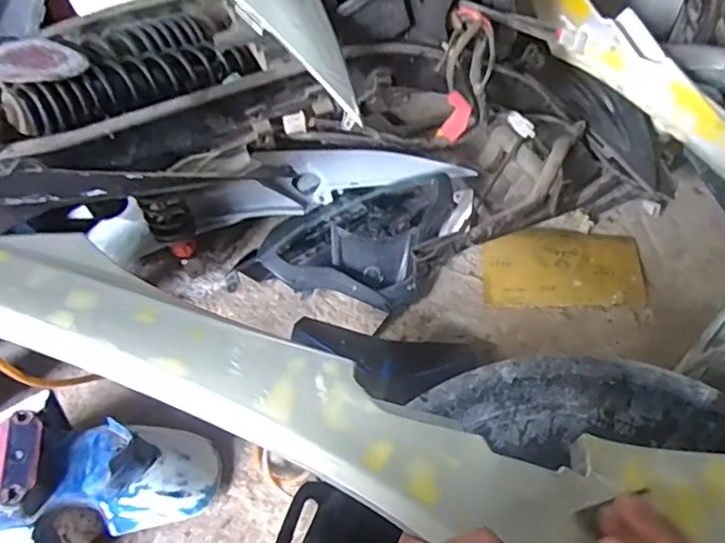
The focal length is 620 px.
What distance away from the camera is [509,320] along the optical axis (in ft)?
2.786

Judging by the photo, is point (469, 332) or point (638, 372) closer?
point (638, 372)

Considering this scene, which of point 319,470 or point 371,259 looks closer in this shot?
point 319,470

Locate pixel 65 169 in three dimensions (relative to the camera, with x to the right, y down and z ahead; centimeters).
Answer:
(-26.4, -8.7, 59.3)

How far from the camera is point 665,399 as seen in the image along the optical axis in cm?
53.9

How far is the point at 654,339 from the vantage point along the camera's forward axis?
80.5 centimetres

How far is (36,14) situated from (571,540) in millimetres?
1097

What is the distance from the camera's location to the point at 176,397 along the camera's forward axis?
1.189 feet

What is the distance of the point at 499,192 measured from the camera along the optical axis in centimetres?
103.9

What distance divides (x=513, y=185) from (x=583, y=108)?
0.596ft

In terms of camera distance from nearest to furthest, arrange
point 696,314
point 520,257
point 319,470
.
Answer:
point 319,470 → point 696,314 → point 520,257

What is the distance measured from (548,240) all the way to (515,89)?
0.912 ft

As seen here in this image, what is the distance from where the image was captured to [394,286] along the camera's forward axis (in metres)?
0.884

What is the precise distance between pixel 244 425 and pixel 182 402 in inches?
1.50

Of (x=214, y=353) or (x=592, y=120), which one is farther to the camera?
(x=592, y=120)

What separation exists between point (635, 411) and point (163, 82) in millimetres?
556

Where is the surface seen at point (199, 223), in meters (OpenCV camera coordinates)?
(-0.248, -0.067, 0.994)

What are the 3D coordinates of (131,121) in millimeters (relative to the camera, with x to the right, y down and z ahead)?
(-205, -131, 595)

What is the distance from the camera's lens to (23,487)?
24.73 inches

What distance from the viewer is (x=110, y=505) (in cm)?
66.6

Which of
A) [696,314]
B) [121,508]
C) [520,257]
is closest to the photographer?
[121,508]

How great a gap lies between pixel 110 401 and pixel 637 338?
72.8cm

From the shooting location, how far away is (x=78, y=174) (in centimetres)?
58.2
